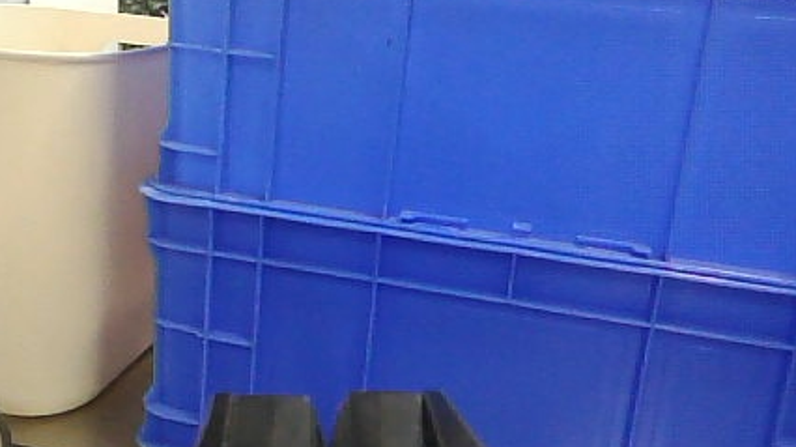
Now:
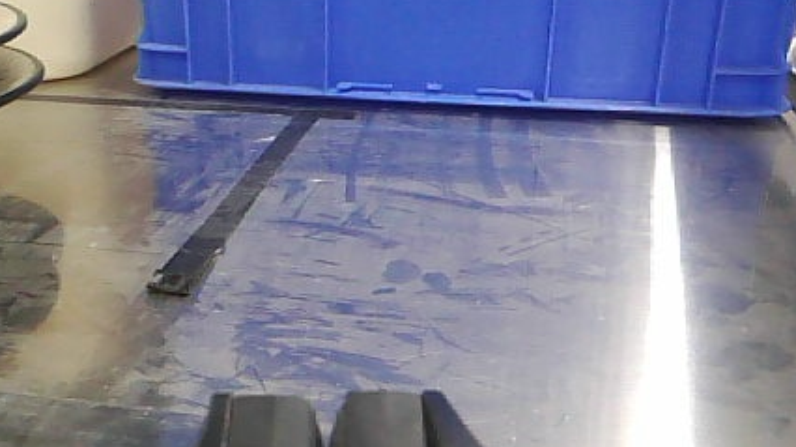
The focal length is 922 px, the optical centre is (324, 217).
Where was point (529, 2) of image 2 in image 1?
[599, 441]
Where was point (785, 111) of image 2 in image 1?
out of view
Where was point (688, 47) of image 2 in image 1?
out of view
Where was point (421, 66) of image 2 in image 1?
out of view
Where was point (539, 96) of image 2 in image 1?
out of view
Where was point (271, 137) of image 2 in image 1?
out of view
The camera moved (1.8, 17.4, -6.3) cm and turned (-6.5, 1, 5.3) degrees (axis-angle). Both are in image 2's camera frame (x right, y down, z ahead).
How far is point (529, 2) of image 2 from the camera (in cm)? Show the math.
Same point in image 1: (599, 441)
Lens distortion: small
With the camera's turn undone = (599, 441) rotated by (6.5, -1, -5.3) degrees = (591, 307)
Disparity in y = 307 - 2 = 305 px
Pixels from centre = 307 - 217 = 90 px
Depth = (focal length * move down - pixels from centre * move ahead) / disparity = (922 * 17.4 - 90 * (-6.3)) / 305 = (16042.8 - (-567)) / 305 = 16609.8 / 305 = 54.5 cm
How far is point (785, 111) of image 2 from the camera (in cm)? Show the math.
Same point in image 1: out of view, so can't triangulate
Depth by eye ~ 54.1 cm
